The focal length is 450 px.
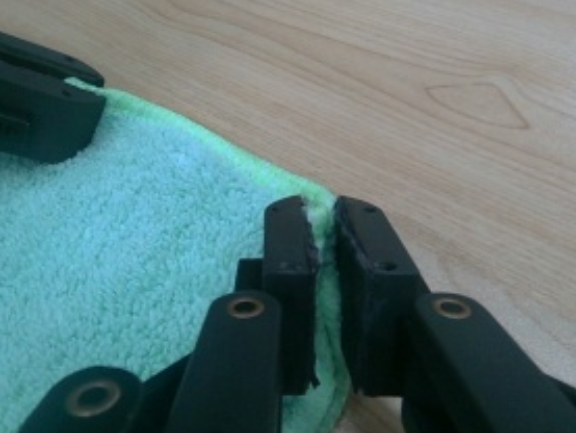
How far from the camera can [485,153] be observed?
125 millimetres

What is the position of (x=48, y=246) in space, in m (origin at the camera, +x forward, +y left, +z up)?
(0.101, 0.054, -0.007)

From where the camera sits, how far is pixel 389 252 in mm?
77

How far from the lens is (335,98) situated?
143 millimetres

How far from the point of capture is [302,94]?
0.146m

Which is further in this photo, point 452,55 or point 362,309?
point 452,55

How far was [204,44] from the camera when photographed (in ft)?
0.542

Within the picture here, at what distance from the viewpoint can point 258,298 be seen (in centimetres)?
7.0

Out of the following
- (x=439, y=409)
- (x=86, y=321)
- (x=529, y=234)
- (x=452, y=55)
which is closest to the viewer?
(x=439, y=409)

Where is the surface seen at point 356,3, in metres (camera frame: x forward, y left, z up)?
(0.166, -0.025, 0.079)

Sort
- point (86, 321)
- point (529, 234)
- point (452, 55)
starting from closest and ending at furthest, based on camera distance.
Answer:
point (86, 321) < point (529, 234) < point (452, 55)

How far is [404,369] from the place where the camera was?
0.074 metres

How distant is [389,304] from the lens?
73 millimetres

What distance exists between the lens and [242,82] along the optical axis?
0.153 metres

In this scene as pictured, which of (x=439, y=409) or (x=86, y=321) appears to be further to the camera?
(x=86, y=321)

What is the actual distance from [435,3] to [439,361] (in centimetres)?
14.2

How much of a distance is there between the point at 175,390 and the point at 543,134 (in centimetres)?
11.7

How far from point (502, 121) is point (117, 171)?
0.108 meters

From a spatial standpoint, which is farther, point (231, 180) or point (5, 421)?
point (231, 180)

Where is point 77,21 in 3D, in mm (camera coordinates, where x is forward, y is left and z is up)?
(184, 87, 81)

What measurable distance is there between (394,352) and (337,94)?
0.302 feet

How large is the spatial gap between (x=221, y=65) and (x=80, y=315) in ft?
0.332

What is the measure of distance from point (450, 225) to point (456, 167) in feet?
0.061
